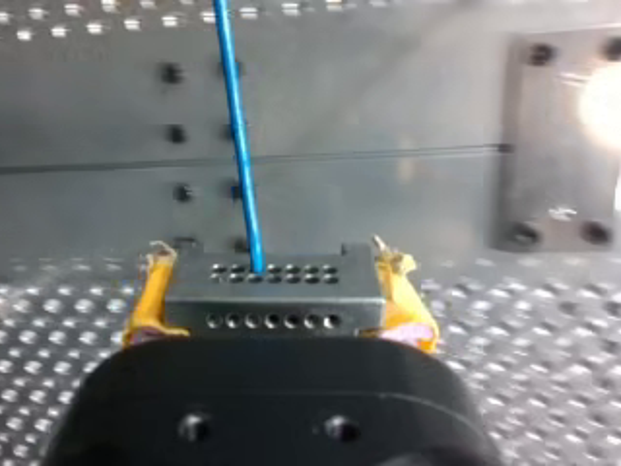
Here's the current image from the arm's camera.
> What's the camera depth reading for the spot at (x=255, y=37)?
A) 46.3 centimeters
B) 28.5 centimeters
B)
> What's the camera depth reading for the spot at (x=195, y=43)?
A) 61.6 centimeters
B) 28.9 centimeters
B)
> What's the camera depth reading for the spot at (x=299, y=214)?
A) 15.2 centimeters
B) 21.6 centimeters
C) 30.6 centimeters
C)
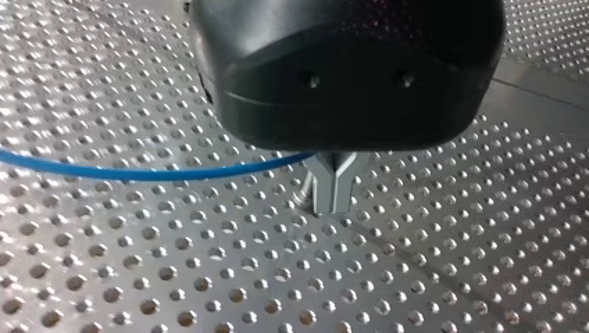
> What's the camera depth reading for the spot at (x=528, y=278)?
A) 5.7 centimeters
B) 60.2 centimeters
C) 12.6 centimeters
D) 27.5 centimeters
D)
> What's the camera depth reading for the spot at (x=529, y=255)?
A) 57.5 centimeters
B) 28.7 centimeters
C) 115.6 centimeters
D) 14.3 centimeters
B)
> What's the camera depth reading for the spot at (x=370, y=168)?
A) 47.1 centimeters
B) 31.3 centimeters
B)
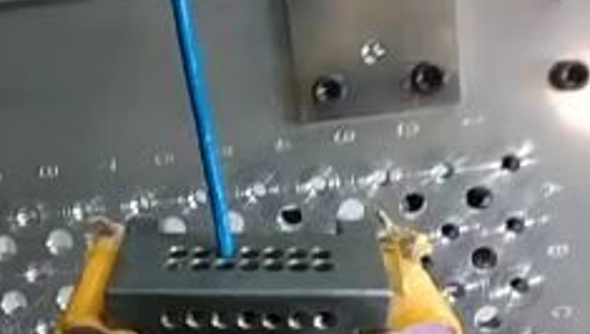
> What's the camera depth reading for the spot at (x=106, y=64)?
A) 11.7 centimeters
B) 5.4 centimeters
C) 25.5 centimeters
D) 2.5 centimeters
C)
> What's the camera depth reading for the spot at (x=525, y=300)?
A) 26.4 centimeters
B) 14.0 centimeters
C) 7.5 centimeters
A)
> What's the camera depth reading for the spot at (x=453, y=71)?
A) 24.8 centimeters
B) 54.1 centimeters
C) 11.4 centimeters
A)
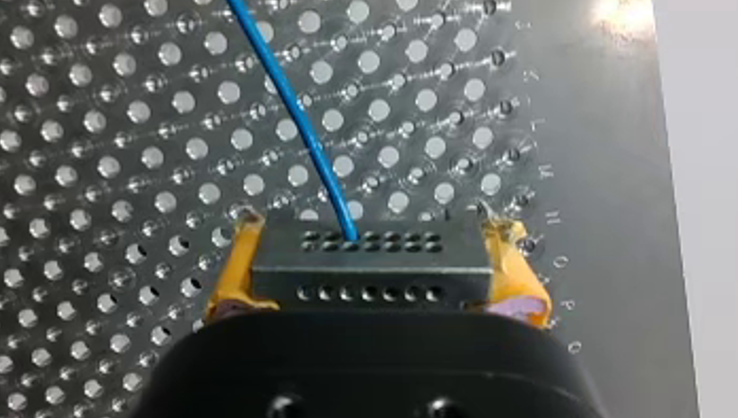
> What's the camera depth reading for the spot at (x=592, y=117)?
A) 17.9 centimeters
B) 28.5 centimeters
B)
> What's the camera depth reading for the spot at (x=3, y=175)?
A) 14.5 centimeters
B) 3.2 centimeters
C) 30.8 centimeters
D) 6.8 centimeters
C)
> What's the camera depth reading for the spot at (x=357, y=206)?
A) 52.3 centimeters
B) 30.3 centimeters
B)
